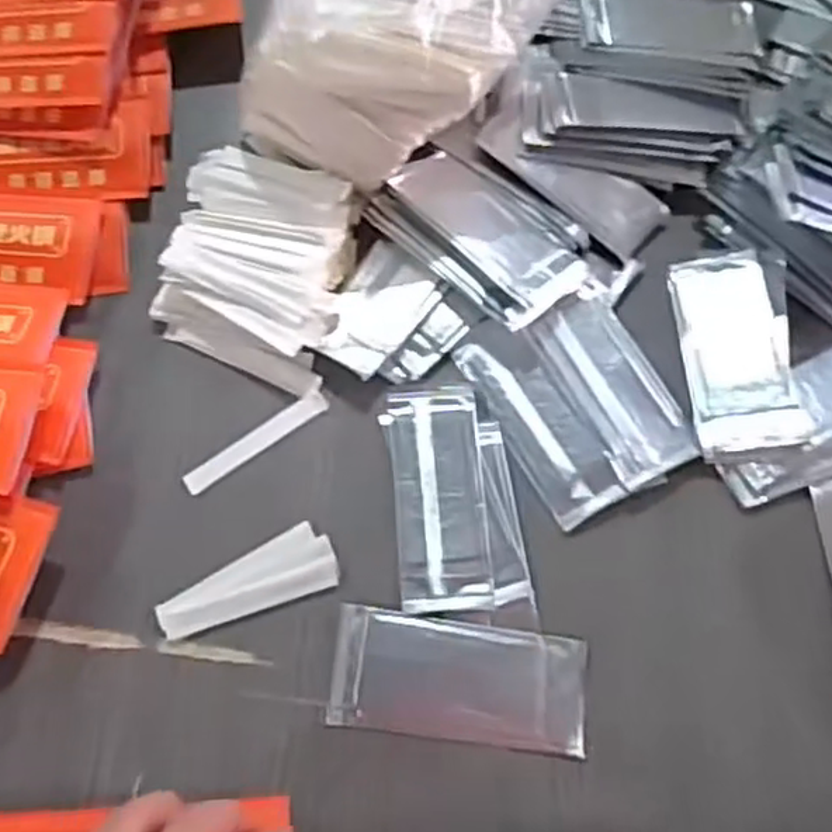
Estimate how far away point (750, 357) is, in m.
0.491
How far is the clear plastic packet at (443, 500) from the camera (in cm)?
47.3
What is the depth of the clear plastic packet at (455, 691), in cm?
43.7
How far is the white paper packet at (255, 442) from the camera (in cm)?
49.2
